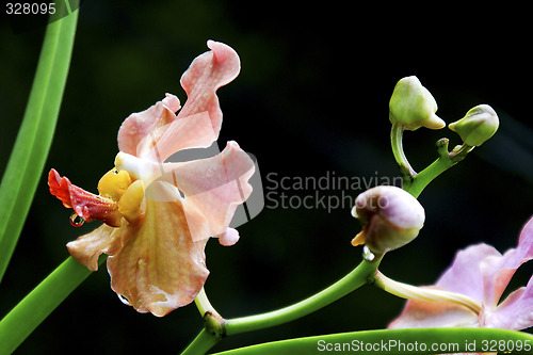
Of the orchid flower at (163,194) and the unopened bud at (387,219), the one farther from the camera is the orchid flower.
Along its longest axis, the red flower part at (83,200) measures 1.7 cm.
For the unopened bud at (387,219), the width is 1.4 cm.
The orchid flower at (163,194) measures 3.9 cm across.
